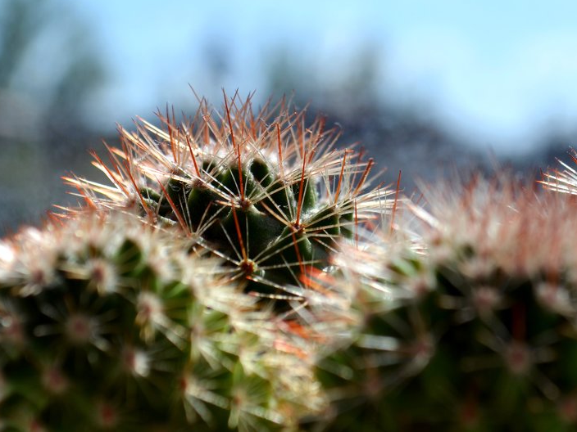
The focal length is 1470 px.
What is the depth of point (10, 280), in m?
0.183
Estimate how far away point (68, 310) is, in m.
0.178
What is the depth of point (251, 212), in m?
0.220
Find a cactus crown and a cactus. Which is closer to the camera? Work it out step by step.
Cactus crown: at (244, 188), depth ≈ 22.1 cm
Cactus: at (115, 335), depth ≈ 17.8 cm
Compare the depths: 17.8 < 22.1
Closer: cactus
